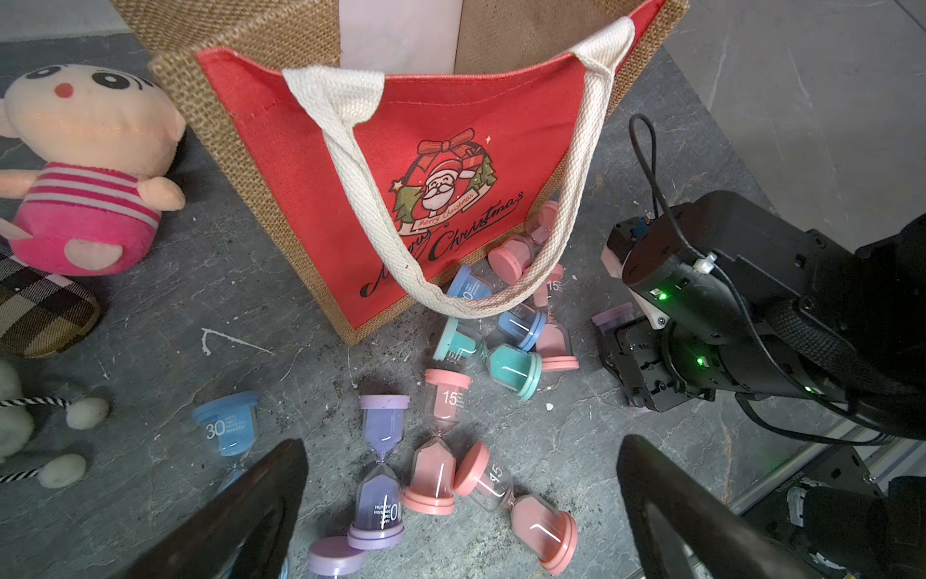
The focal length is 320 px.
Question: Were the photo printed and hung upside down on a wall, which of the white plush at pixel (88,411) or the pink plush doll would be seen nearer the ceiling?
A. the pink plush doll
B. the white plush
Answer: B

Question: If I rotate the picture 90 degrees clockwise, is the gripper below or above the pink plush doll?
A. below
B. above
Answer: A

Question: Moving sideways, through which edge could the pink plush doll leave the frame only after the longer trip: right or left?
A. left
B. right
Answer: B

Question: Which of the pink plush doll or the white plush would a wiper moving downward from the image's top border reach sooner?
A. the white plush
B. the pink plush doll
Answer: B

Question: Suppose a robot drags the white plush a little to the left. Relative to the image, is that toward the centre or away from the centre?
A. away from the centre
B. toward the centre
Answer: A

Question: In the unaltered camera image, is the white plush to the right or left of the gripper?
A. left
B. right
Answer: A

